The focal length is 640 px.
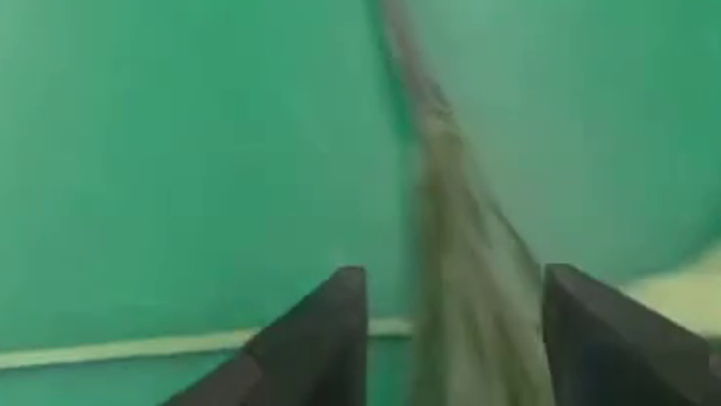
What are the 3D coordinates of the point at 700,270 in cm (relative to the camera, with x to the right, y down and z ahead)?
(8.9, 1.8, 16.3)

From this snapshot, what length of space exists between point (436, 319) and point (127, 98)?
0.367ft

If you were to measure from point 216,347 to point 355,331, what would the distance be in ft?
0.330

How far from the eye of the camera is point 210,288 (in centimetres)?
17.7

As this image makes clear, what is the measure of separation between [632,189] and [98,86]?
16.1 centimetres

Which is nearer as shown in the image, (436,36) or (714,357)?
(714,357)

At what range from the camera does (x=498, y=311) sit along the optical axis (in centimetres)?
17.2

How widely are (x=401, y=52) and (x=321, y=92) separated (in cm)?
2.7

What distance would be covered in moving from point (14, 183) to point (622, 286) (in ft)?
0.572

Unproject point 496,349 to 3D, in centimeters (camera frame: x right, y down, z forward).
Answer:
(3.6, 3.9, 16.9)

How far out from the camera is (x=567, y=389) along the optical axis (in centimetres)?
9.1

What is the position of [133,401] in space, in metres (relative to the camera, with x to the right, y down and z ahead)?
(-0.059, 0.051, 0.170)

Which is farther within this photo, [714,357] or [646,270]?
[646,270]

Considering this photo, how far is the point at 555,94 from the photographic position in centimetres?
18.8

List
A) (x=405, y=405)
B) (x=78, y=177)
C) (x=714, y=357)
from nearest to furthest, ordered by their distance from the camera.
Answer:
1. (x=714, y=357)
2. (x=405, y=405)
3. (x=78, y=177)

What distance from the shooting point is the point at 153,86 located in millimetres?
194

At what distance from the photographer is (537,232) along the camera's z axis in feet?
0.581

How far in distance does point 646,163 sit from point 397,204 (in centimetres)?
7.4

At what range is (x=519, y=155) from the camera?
0.183m

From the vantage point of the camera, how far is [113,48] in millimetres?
198

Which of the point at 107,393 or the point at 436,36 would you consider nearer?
the point at 107,393

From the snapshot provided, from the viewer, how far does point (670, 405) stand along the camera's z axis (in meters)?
0.063

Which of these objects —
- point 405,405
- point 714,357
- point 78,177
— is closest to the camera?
point 714,357
